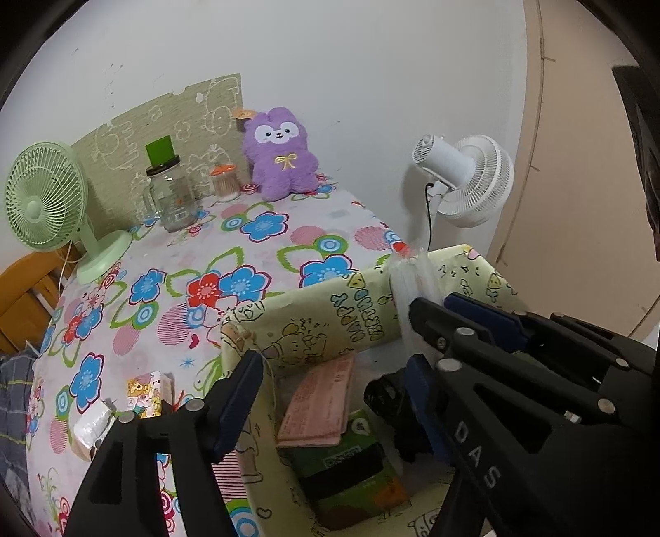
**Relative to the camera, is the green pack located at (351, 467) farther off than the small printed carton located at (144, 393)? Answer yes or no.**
No.

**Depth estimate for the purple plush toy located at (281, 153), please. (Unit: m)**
Its depth is about 0.433 m.

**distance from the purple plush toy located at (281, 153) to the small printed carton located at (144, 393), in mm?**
It comes to 448 mm.

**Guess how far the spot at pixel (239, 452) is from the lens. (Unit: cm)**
Roughly 8.9 cm from the viewpoint.

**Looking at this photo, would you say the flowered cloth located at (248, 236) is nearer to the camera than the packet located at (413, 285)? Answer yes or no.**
No.

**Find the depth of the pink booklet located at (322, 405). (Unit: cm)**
Roughly 13.9 cm.

